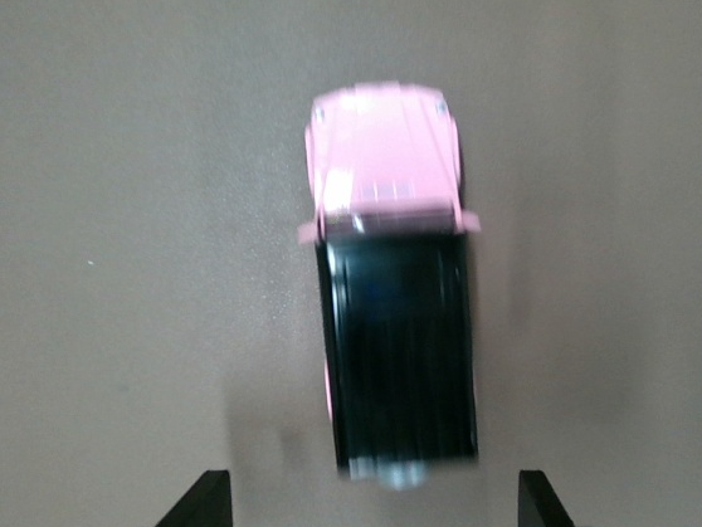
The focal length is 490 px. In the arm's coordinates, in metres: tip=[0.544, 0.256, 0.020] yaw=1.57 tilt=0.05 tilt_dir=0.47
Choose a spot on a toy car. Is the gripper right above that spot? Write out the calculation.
Toy car: pixel (390, 227)
Where the gripper would land: (375, 479)
Error right in the picture: about 0.007 m
Error up in the picture: about 0.084 m
Picture right, in the arm's axes = (cos(yaw), sin(yaw)) = (cos(1.57), sin(1.57)) = (0.001, 1.000)
Picture up, in the arm's axes = (-sin(yaw), cos(yaw)) = (-1.000, 0.001)
Move = error right * picture right + error up * picture up = 0.007 * (0.001, 1.000) + 0.084 * (-1.000, 0.001) = (-0.084, 0.007) m
Target = tip + move = (0.544, 0.256) + (-0.084, 0.007) = (0.460, 0.263) m
Length of the move = sqrt((-0.084)^2 + 0.007^2) = 0.084 m
Lined up (within 0.02 m)? 0.084 >= 0.02, so no
